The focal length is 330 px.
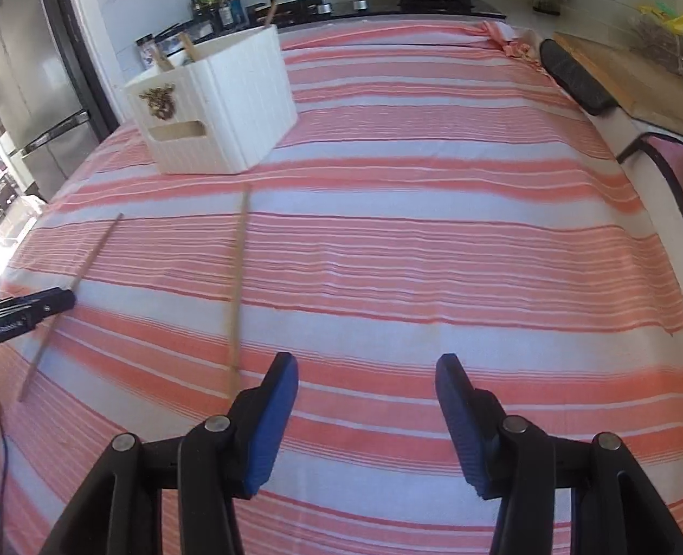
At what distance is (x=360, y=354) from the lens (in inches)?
6.95

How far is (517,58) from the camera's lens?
425 millimetres

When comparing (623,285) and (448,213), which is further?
(448,213)

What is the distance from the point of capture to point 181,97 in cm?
24.7

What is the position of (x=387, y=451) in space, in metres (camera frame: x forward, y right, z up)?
(0.142, 0.021, -0.083)

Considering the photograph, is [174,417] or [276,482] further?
[174,417]

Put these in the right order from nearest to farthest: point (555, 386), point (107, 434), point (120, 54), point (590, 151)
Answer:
point (555, 386) < point (107, 434) < point (590, 151) < point (120, 54)

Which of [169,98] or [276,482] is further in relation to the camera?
[169,98]

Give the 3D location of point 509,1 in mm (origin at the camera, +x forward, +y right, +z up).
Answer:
(680, 513, 877)

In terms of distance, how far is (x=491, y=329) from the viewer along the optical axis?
0.17 metres

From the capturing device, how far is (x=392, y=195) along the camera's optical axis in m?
0.25

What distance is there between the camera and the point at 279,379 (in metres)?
0.10

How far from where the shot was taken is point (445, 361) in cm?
10.6

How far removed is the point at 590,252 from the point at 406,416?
6.44 inches

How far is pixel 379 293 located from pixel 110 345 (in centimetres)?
20.6

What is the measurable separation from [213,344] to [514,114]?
1.173 feet

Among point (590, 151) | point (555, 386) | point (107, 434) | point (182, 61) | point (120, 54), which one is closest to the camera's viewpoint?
point (555, 386)

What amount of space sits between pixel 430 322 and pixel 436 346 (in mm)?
15

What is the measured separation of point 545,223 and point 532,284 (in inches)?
2.29

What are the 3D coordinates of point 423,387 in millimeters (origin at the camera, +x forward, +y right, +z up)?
(159, 41, -56)

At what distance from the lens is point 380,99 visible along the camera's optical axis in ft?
1.17

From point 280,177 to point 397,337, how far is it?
18.4cm

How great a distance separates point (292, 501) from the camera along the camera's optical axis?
0.437ft
